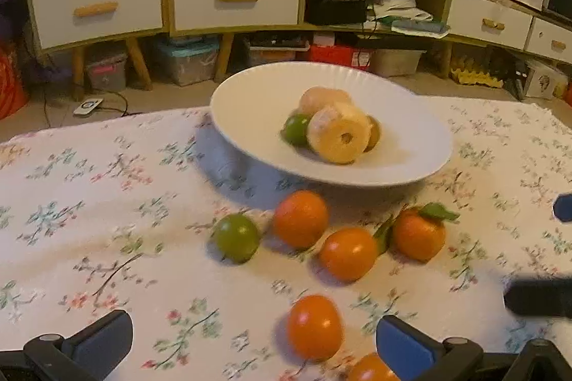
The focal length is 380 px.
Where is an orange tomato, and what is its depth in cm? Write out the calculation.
Location: (312, 327)
Edge pixels: (309, 295), (319, 360)
Size in pixels = sqrt((319 - 309)**2 + (360 - 295)**2) = 66 px
True size ~ 3.5 cm
Depth = focal length * true size / size in pixels = 380 * 3.5 / 66 = 20.2 cm
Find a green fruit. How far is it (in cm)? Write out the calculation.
Location: (236, 235)
Edge pixels: (220, 220), (253, 254)
Size in pixels = sqrt((253 - 220)**2 + (254 - 220)**2) = 47 px
True size ~ 3.0 cm
Depth = focal length * true size / size in pixels = 380 * 3.0 / 47 = 24.3 cm
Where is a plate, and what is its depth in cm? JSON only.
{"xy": [250, 108], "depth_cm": 33.5}
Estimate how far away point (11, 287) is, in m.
0.21
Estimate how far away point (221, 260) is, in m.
0.25
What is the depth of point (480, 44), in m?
1.14
